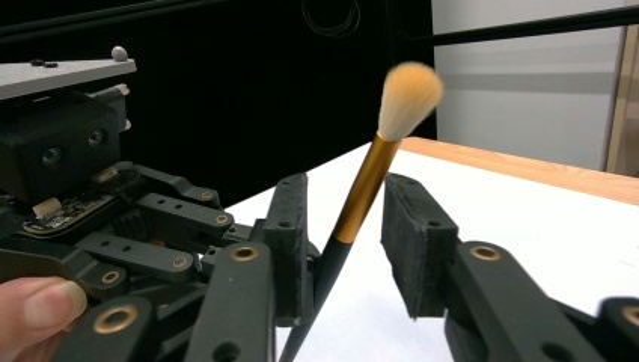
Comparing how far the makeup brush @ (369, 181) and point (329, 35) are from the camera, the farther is point (329, 35).
